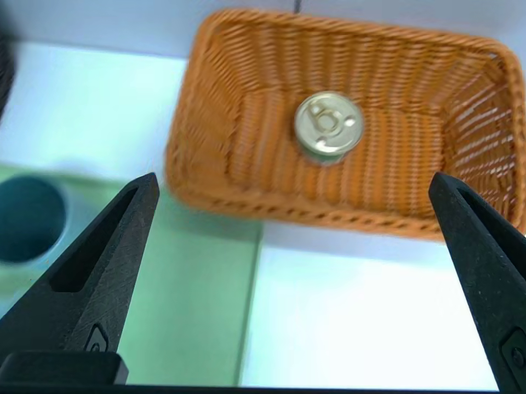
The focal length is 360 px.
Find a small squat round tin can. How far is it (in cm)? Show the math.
Location: (328, 115)
Edge pixels: (303, 102), (351, 150)
Size in pixels = sqrt((351 - 303)^2 + (150 - 102)^2) = 68 px
True size: about 6.6 cm
Depth = focal length * true size / size in pixels = 360 * 6.6 / 68 = 34.9 cm
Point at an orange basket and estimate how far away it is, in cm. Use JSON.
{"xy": [433, 82], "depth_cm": 35.7}
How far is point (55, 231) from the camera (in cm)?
32.9
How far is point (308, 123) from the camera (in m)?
0.344
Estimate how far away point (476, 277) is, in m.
0.089
